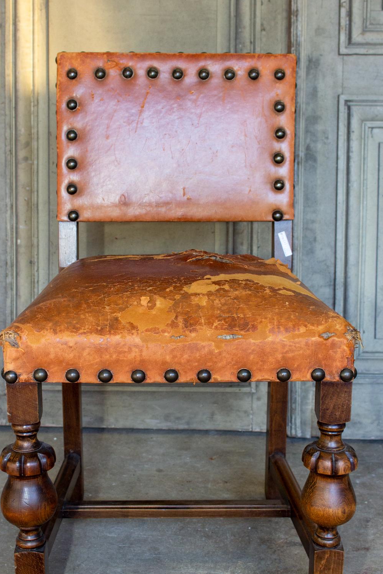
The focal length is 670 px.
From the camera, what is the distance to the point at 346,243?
1908 millimetres

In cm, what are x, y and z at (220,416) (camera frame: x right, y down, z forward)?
(9, 38, 196)

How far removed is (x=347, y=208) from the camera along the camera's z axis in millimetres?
1895

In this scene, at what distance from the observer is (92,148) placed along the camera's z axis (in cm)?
140

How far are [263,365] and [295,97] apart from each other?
2.74 feet

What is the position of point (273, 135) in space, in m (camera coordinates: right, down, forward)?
(0.17, -0.32, 1.42)

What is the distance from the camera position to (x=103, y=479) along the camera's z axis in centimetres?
165

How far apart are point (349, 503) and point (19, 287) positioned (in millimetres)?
1204

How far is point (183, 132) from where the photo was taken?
55.8 inches

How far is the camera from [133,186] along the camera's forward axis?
1415mm

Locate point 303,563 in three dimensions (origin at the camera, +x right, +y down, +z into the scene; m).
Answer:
(0.21, 0.52, 1.28)

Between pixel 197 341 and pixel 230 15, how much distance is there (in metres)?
1.18

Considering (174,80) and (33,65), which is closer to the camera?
(174,80)

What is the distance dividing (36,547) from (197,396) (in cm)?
95

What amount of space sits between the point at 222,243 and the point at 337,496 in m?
1.00

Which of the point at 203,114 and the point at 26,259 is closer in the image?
the point at 203,114

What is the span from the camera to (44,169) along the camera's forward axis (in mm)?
1896

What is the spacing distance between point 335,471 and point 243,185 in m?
0.64

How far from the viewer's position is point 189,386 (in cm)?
194

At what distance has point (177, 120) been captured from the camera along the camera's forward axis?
55.7 inches

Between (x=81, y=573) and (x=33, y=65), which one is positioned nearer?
(x=81, y=573)
